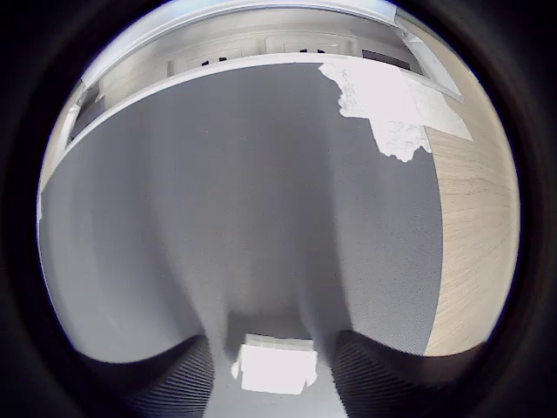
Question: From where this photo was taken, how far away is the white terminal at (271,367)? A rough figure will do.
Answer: 7 cm

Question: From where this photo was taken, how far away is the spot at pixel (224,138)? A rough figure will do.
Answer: 8 cm

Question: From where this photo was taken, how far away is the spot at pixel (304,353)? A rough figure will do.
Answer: 7 cm

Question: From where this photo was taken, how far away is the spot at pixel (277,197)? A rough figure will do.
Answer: 8 cm

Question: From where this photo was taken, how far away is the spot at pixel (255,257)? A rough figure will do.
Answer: 8 cm

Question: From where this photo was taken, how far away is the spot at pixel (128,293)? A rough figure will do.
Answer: 8 cm

